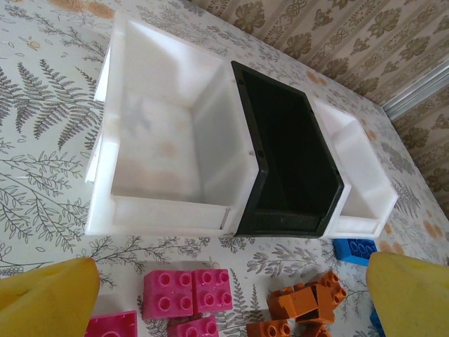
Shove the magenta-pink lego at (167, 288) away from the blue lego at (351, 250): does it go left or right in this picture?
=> left
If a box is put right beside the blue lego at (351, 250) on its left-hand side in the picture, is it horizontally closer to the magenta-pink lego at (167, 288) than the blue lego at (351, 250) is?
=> yes
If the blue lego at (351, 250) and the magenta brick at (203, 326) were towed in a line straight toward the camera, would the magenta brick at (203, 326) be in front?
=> yes
